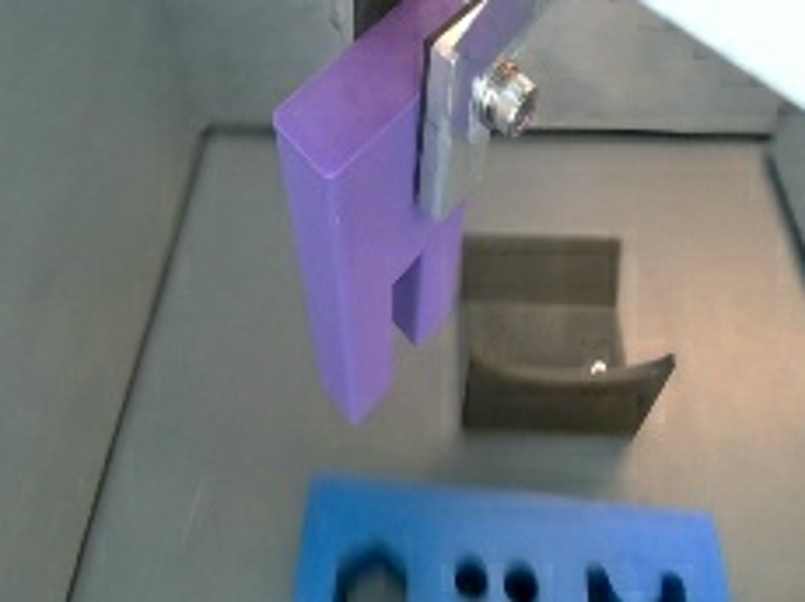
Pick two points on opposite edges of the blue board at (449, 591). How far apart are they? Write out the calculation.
True span ≈ 22.7 cm
Endpoints: (295, 591), (726, 591)
Span in pixels = 726 - 295 = 431 px
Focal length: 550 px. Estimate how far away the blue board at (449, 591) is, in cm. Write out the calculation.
Depth = focal length · true span / span in pixels = 550 · 22.7 / 431 = 29.0 cm
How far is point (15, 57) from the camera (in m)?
0.407
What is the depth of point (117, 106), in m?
0.466
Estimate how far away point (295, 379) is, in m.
0.412
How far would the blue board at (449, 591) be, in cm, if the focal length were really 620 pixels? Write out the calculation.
Depth = focal length · true span / span in pixels = 620 · 22.7 / 431 = 32.7 cm
